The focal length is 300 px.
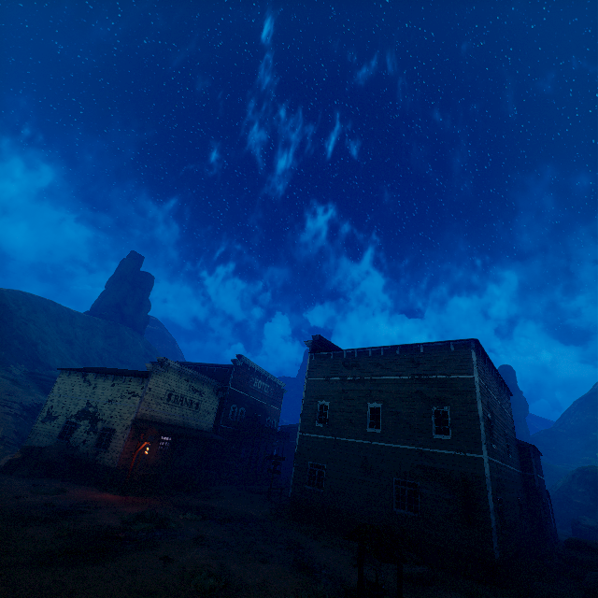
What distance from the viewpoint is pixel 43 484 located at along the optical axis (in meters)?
17.4

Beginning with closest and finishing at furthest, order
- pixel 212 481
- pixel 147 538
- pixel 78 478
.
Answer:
pixel 147 538 → pixel 78 478 → pixel 212 481

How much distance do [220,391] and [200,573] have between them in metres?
22.4

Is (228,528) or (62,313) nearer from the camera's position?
(228,528)

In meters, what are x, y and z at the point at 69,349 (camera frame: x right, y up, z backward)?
(-50.97, -11.32, -66.44)

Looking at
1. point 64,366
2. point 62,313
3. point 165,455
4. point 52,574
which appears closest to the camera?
point 52,574

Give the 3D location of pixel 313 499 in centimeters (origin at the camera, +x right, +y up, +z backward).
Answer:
(93, -1286, -1919)

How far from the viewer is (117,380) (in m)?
23.9

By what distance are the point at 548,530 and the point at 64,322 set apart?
89.1 metres

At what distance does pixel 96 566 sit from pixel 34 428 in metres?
22.1

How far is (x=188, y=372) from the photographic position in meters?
26.8

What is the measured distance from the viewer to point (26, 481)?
17.4 meters

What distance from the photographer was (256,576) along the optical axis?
32.5 ft

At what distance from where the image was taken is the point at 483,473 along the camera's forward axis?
14586mm

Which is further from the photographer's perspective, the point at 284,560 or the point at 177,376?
the point at 177,376

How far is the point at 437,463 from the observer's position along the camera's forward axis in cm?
1591

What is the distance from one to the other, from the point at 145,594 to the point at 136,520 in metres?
6.42

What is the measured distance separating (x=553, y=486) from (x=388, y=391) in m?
52.4

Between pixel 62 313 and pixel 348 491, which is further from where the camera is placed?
pixel 62 313

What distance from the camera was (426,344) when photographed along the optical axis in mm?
19047

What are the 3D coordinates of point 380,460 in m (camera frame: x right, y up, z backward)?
(4.85, -9.57, -17.75)

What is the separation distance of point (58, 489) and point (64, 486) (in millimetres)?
1334

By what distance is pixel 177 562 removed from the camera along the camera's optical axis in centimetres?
989
